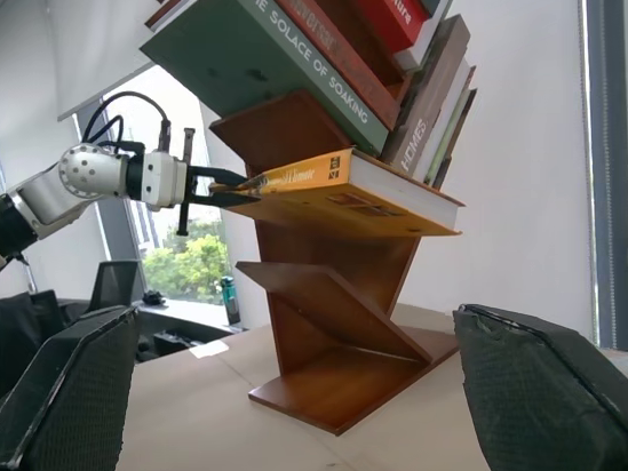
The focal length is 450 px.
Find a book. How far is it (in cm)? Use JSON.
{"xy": [342, 193], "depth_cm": 36.5}
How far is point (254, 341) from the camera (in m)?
0.823
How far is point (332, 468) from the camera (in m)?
0.423
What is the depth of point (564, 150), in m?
0.756
